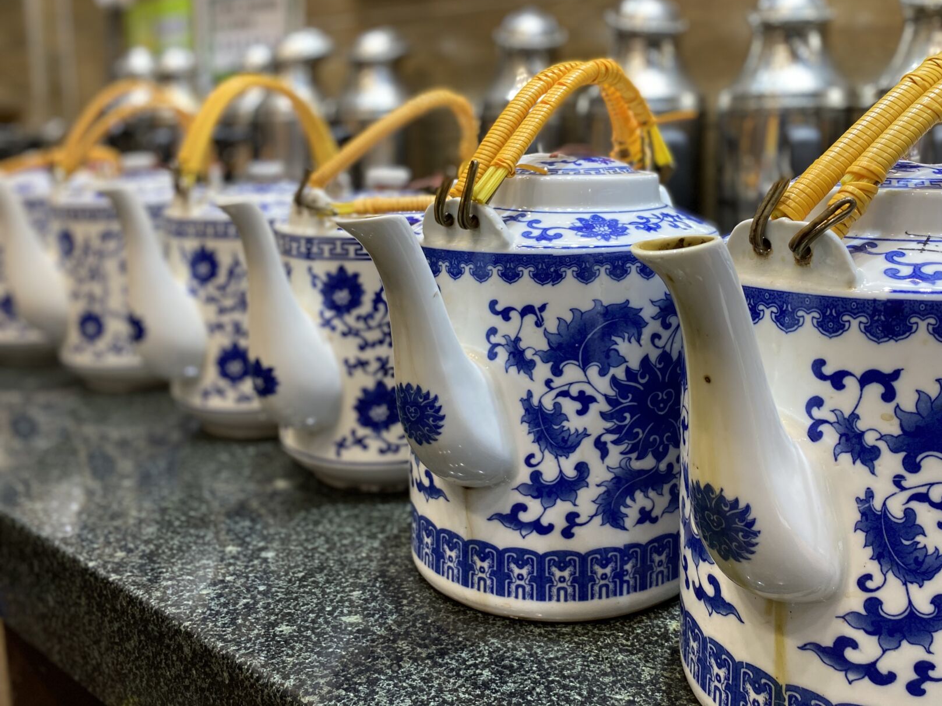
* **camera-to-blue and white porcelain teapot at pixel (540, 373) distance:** 21.6 in
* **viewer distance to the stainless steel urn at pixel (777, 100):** 30.0 in
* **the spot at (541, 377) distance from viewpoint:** 21.6 in
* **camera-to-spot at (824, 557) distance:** 18.2 in
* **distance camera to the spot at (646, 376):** 22.0 in
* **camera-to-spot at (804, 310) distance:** 18.3 in
